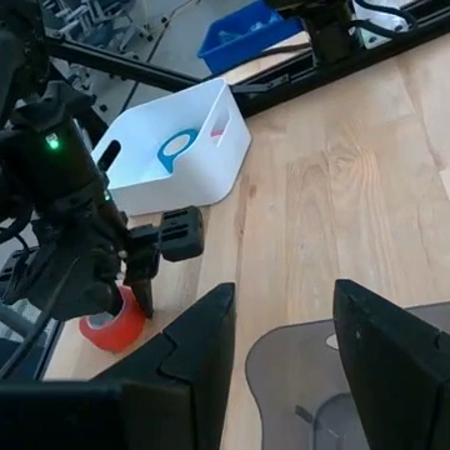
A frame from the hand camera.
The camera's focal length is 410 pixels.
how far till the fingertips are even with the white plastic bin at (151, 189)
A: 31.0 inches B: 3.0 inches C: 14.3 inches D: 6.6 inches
C: 14.3 inches
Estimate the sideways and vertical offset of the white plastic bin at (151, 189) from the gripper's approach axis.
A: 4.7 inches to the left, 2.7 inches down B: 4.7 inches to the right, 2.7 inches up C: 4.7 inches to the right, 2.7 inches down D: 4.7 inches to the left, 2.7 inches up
A: 4.7 inches to the left, 2.7 inches down
